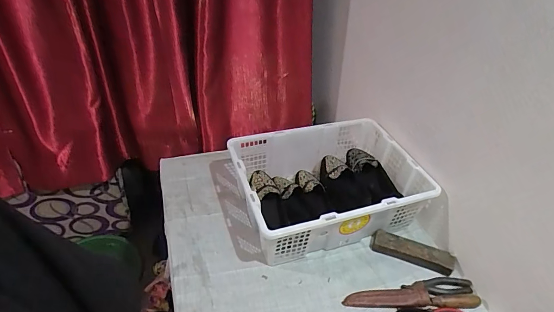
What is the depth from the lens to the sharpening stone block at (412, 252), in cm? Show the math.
Edge pixels: (371, 238), (454, 267)
Real size across the line of sight ~ 22.5 cm
Size in the image = sqrt((454 - 371)**2 + (267 - 238)**2) = 88 px
Focal length ~ 360 px
Depth = focal length * real size / size in the image = 360 * 22.5 / 88 = 92.0 cm
